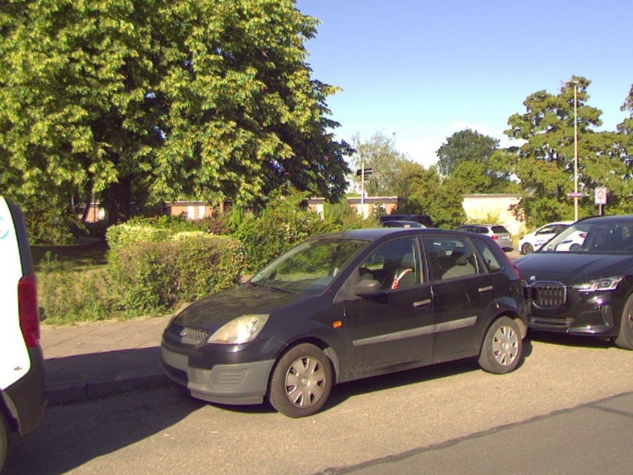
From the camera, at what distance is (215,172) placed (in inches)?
589

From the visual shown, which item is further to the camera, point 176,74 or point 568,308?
point 176,74

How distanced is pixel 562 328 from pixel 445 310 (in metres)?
2.96

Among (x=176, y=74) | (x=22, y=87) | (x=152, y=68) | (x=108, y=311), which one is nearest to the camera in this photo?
(x=108, y=311)

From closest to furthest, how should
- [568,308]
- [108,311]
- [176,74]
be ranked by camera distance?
[568,308] → [108,311] → [176,74]

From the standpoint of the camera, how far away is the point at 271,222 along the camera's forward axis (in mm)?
15793

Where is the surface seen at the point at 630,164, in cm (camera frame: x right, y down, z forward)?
(1869, -425, 3894)

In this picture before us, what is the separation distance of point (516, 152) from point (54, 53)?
32354 millimetres

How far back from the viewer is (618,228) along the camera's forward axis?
33.5 feet

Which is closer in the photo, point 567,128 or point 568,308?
point 568,308

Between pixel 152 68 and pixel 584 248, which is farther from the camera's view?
pixel 152 68

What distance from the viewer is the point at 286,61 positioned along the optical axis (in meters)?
17.4

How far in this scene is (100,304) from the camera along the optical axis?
8882 mm

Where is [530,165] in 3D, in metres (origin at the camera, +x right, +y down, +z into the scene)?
(12.17, -3.96, 36.98)

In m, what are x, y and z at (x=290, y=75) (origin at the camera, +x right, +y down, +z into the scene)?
(-0.71, -4.23, 17.18)

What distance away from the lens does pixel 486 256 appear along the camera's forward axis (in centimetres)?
660

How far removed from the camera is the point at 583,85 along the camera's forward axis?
37.6 meters

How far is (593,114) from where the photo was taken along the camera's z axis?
36.5 metres

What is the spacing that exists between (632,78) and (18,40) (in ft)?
112

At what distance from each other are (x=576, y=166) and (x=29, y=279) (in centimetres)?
3793

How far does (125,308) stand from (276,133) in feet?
26.8

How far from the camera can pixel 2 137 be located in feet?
40.9

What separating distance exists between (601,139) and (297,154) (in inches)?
1031
